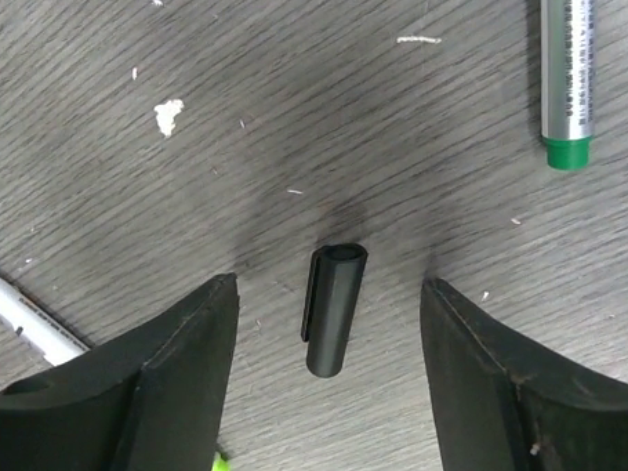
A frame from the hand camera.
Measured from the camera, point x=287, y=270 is 6.1 inches away.
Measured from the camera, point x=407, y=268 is 5.8 inches away.
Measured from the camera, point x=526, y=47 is 4.6 inches away.
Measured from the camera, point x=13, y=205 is 6.3 inches away.
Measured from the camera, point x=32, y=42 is 5.4 inches away.
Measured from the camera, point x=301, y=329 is 6.4 inches away.
